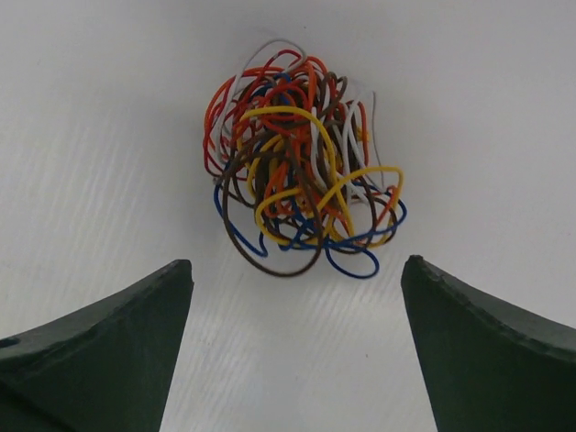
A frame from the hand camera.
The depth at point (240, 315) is 20.7 cm.
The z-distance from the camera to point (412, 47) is 18.9 cm.
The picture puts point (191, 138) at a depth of 19.2 cm.
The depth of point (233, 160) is 18.6 cm.
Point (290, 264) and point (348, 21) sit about 12.1 cm from each other.
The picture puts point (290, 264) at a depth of 20.3 cm.
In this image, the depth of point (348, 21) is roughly 18.7 cm.
